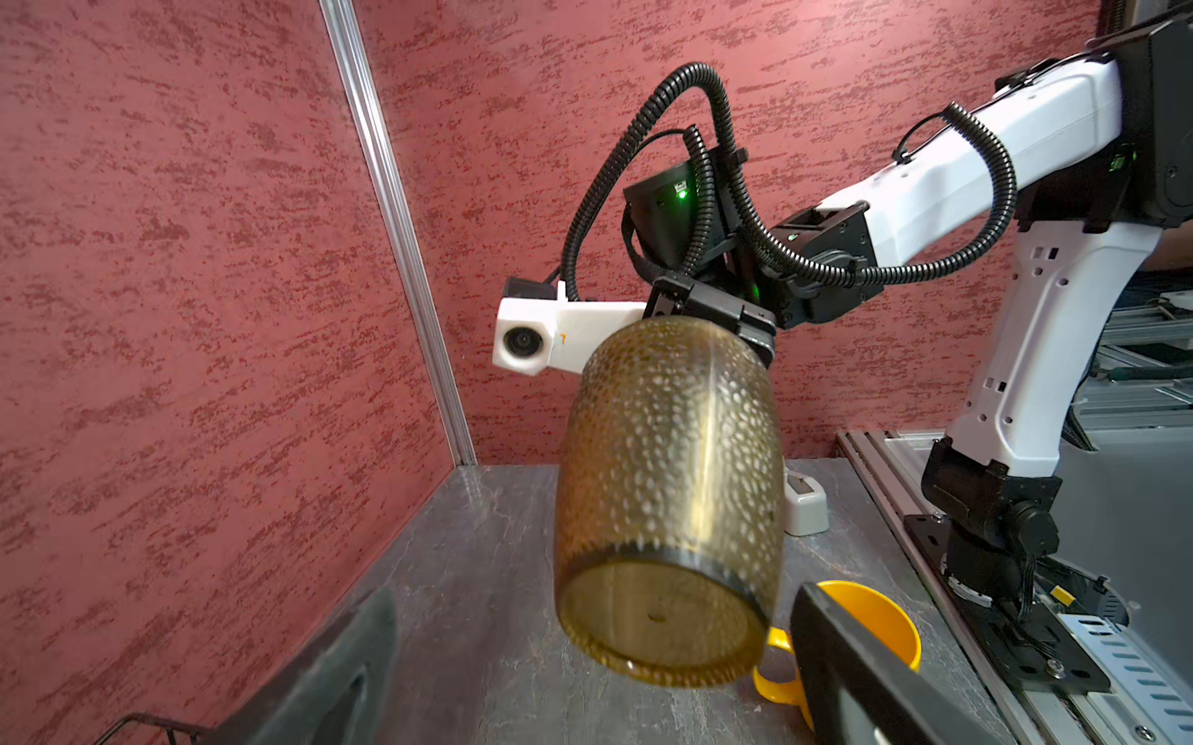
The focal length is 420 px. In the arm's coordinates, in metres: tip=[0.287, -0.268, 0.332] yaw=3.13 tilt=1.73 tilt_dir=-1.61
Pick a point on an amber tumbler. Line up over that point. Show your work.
Amber tumbler: pixel (668, 495)
Where the gripper would land: (592, 606)
Offset right in the image ≈ 0.021 m
Offset up in the image ≈ 0.004 m
Image right, in the arm's axes = (cos(yaw), sin(yaw)) = (cos(3.13), sin(3.13)) = (-1.000, 0.012)
Image up, in the arm's axes = (-sin(yaw), cos(yaw)) = (-0.012, -1.000)
Move = offset right × image right + offset up × image up = 0.021 × (-1.000, 0.012) + 0.004 × (-0.012, -1.000) = (-0.021, -0.004) m
New position = tip + move = (0.287, -0.268) + (-0.021, -0.004) = (0.266, -0.272) m
Length of the move = √((-0.021)² + (-0.004)²) = 0.021 m
Lined up before moving (within 0.02 m)? 0.021 ≥ 0.02, so no
